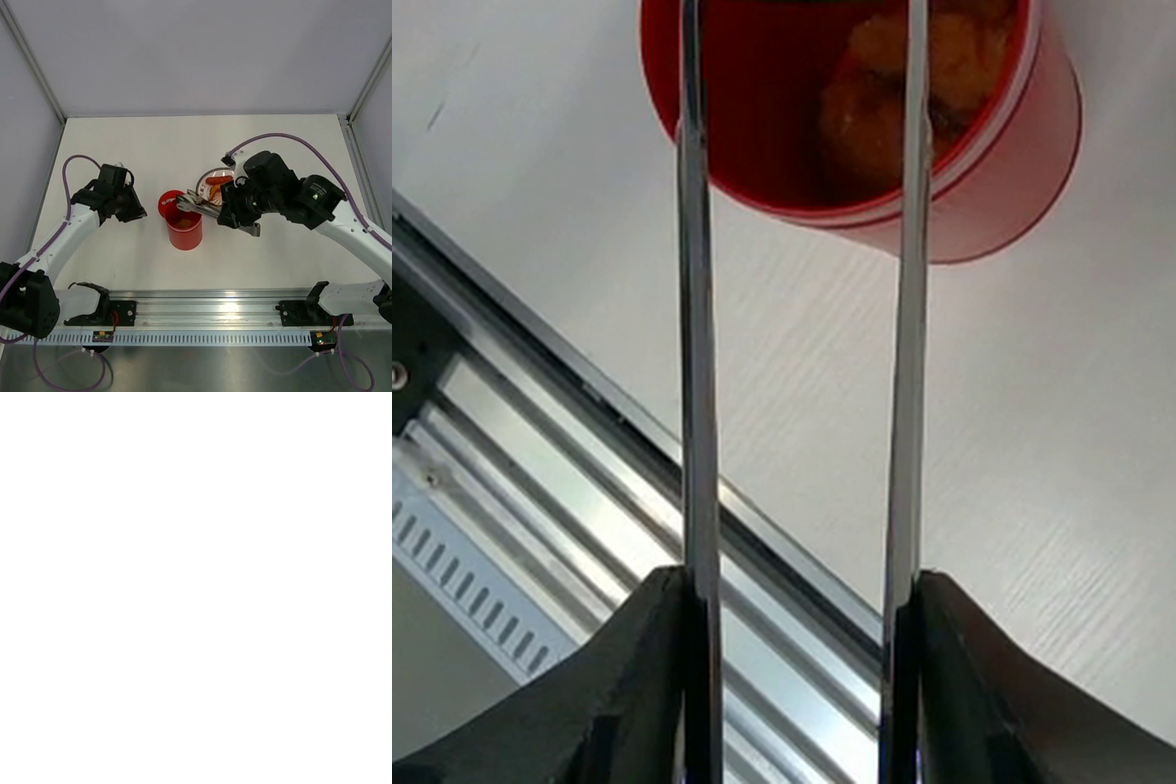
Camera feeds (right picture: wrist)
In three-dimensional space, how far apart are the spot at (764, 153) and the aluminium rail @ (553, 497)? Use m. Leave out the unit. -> 0.22
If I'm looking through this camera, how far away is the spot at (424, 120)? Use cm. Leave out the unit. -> 50
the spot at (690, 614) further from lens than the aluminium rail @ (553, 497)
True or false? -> false
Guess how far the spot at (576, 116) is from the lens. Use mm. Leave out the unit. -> 465
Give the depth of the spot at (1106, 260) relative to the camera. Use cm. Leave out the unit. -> 38
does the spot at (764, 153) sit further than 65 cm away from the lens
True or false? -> false
